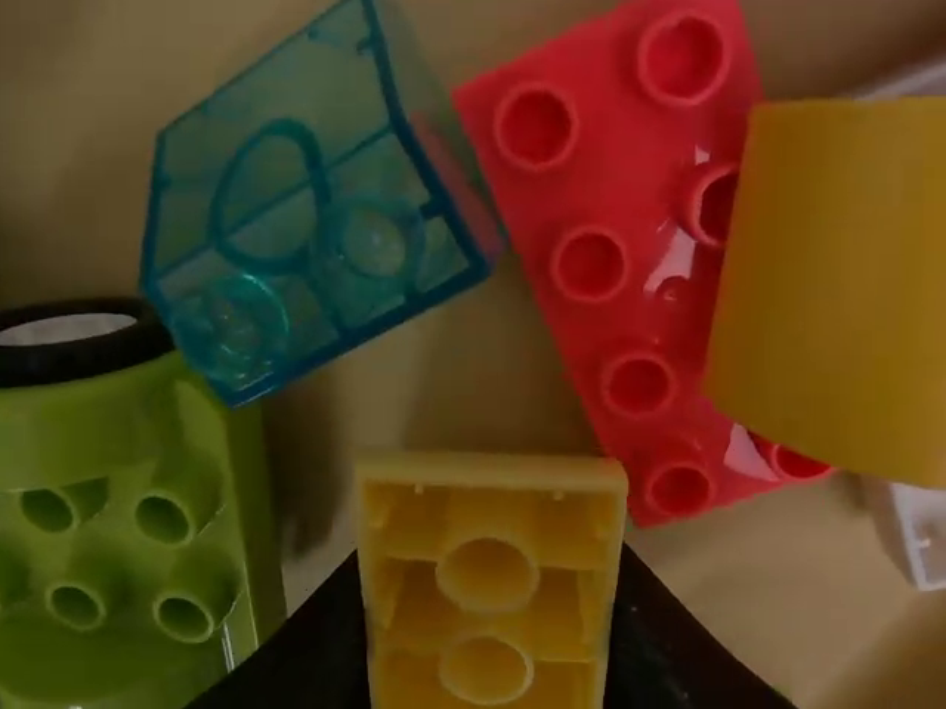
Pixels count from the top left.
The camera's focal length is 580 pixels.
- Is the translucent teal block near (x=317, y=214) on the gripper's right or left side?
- Left
